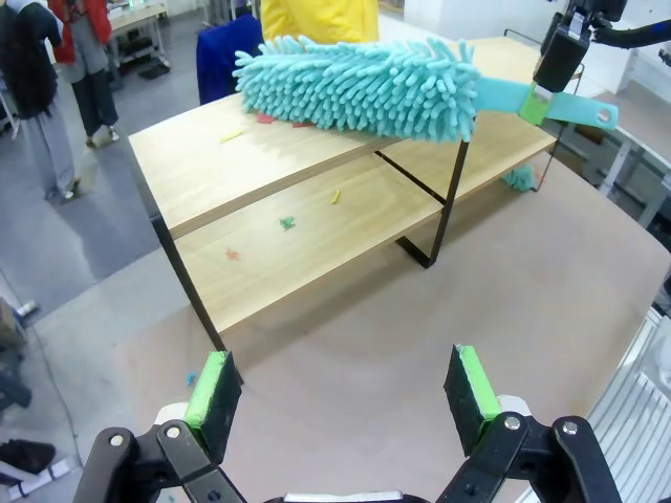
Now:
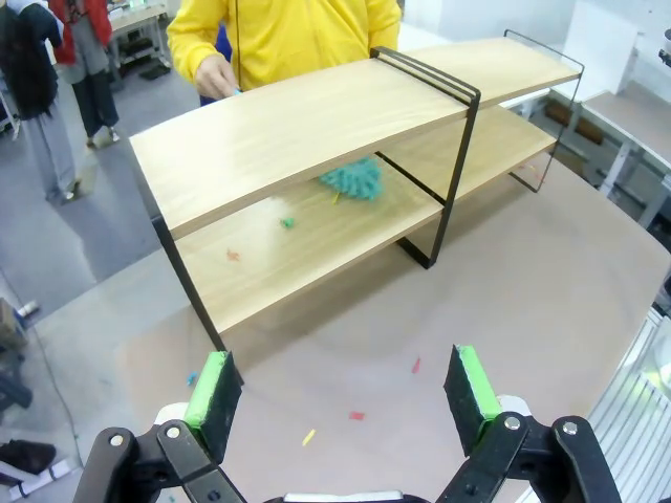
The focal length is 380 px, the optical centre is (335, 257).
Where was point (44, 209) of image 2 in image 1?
[43, 208]
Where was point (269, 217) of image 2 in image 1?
[270, 216]
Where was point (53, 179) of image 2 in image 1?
[53, 178]
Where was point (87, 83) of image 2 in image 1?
[87, 82]
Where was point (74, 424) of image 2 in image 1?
[74, 424]
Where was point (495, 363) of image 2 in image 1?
[495, 362]
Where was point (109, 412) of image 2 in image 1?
[109, 412]
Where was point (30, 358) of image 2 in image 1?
[30, 358]
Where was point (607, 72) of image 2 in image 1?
[607, 72]
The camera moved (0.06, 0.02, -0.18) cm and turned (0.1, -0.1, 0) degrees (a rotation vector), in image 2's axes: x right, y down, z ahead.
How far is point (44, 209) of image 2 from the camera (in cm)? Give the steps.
Match in image 1: (43, 208)
Lens distortion: too large to triangulate
Estimated depth: about 203.5 cm
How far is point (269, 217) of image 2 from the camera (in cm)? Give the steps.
Match in image 1: (270, 216)
Lens distortion: small
Without the rotation = (270, 216) rotated by (-0.1, 0.1, 0) degrees = (271, 217)
Parallax in x = 271 - 269 = 2 px, too small to triangulate
Estimated depth: about 57.8 cm
